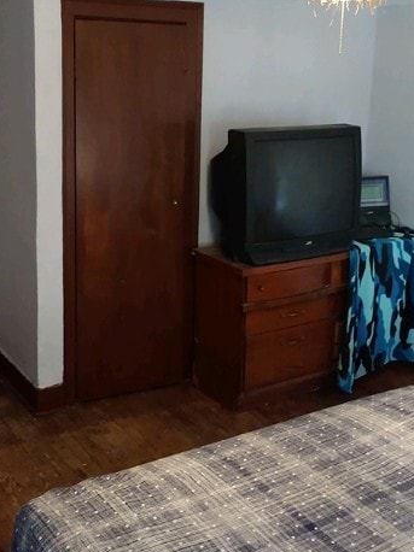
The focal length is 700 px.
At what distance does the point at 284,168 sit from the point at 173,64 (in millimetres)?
781

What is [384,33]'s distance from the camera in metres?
4.21

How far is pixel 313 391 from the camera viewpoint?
3.95 metres

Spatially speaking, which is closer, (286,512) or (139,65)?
(286,512)

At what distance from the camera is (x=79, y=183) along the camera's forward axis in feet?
11.1

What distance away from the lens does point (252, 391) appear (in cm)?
369

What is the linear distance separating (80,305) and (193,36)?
4.97 ft

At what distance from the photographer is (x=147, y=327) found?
3790 millimetres

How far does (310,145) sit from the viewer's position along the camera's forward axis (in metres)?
3.58

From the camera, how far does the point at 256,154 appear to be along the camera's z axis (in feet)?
11.2

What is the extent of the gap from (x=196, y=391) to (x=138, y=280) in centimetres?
71

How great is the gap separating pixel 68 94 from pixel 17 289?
1074 millimetres

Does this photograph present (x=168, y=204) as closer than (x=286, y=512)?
No

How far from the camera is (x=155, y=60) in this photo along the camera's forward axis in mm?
3437

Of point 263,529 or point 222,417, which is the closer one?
point 263,529

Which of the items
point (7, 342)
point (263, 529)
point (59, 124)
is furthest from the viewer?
point (7, 342)

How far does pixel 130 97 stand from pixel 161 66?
0.76ft

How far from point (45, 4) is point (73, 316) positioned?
5.00 ft

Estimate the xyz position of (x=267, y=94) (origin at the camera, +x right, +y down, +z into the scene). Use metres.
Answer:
(0.35, -1.04, 3.93)

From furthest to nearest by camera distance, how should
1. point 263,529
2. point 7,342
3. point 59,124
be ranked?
point 7,342
point 59,124
point 263,529

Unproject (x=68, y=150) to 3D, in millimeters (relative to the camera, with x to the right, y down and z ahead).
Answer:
(-670, -608, 3295)

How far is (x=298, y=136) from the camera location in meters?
3.53

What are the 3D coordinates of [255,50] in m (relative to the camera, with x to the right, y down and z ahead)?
(0.27, -1.26, 3.82)
